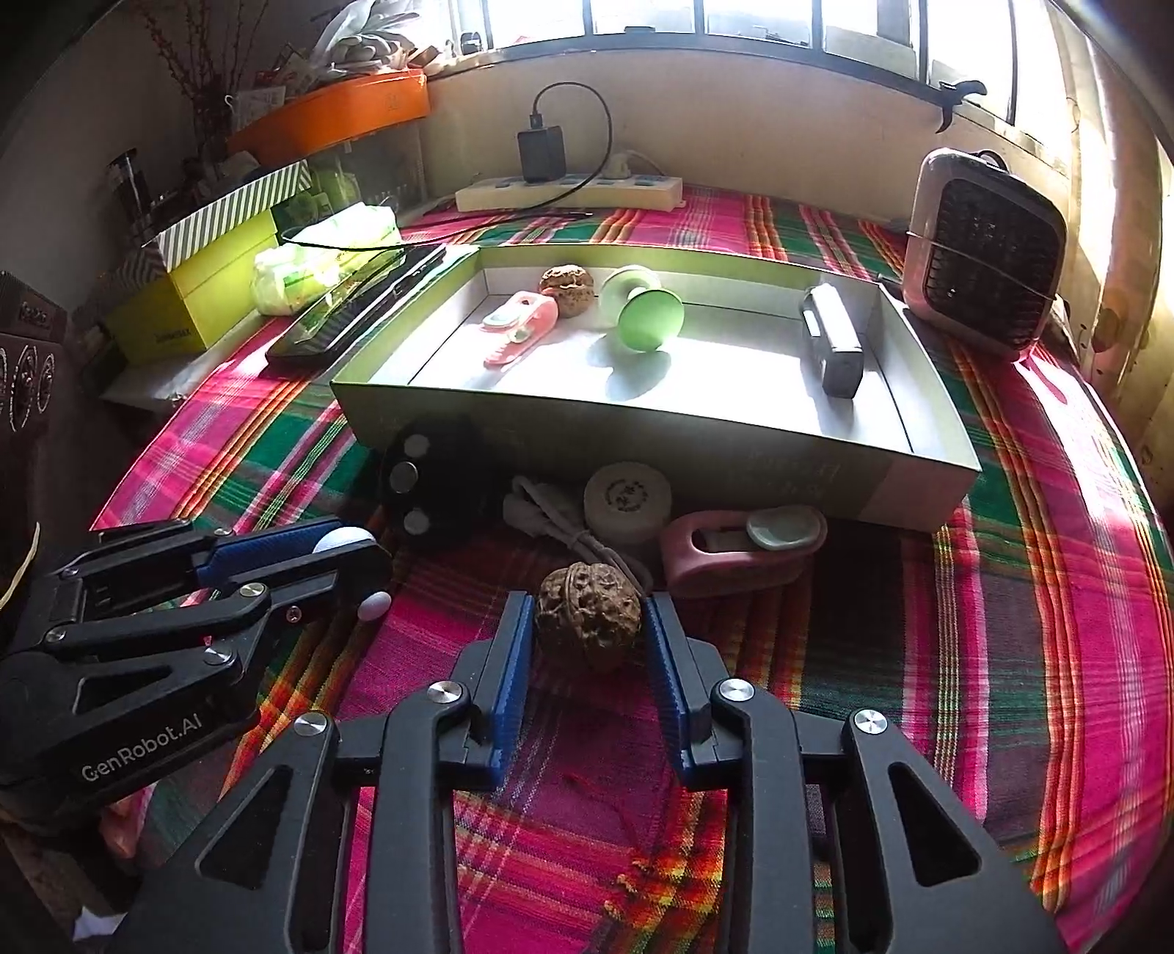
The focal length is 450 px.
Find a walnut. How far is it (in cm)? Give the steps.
Position in the image: (588, 607)
Opposite edges: (583, 667), (593, 563)
Size in the image = √((593 − 583)² + (667 − 563)²) = 104 px
Physical size ≈ 2.7 cm
Distance = focal length × physical size / size in the image = 450 × 2.7 / 104 = 11.7 cm
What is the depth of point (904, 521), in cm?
13.2
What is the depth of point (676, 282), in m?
0.234
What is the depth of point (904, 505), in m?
0.126
